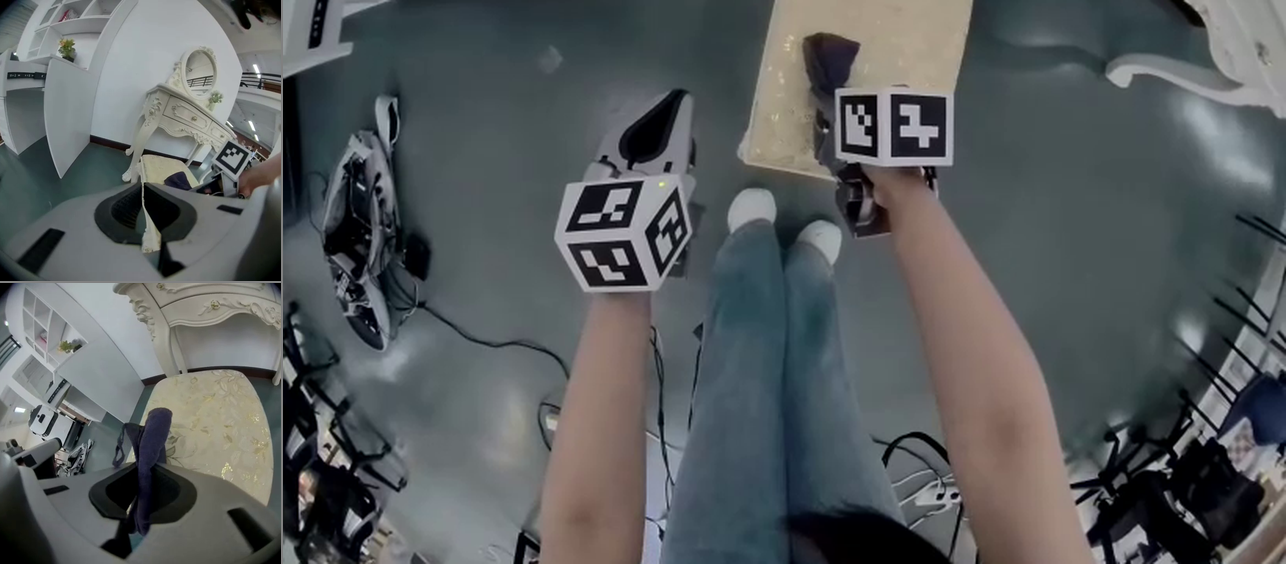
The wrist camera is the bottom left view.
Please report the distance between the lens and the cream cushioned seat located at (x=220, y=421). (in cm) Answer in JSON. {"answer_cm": 9.1}
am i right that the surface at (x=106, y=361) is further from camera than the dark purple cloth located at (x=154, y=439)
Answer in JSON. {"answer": true}
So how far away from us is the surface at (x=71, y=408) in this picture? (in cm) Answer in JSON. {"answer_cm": 106.1}
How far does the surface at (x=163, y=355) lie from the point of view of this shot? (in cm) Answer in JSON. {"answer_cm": 25.8}
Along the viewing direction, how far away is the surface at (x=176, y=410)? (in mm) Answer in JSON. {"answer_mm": 143}
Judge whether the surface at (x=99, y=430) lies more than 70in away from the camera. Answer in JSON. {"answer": false}
